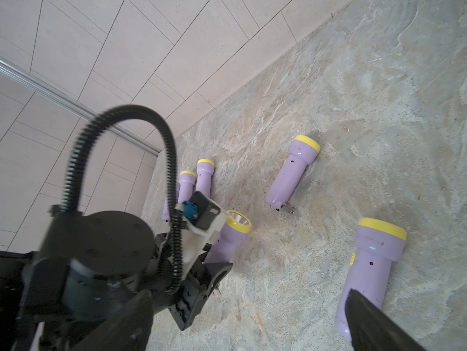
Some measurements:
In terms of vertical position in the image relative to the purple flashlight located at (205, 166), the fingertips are further down.
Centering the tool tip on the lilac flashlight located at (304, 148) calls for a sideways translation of 9 cm to the right.
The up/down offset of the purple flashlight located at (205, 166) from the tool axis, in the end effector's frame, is 10 cm down.
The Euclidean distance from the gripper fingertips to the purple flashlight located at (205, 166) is 45 cm.
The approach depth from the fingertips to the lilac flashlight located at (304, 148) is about 25 cm.
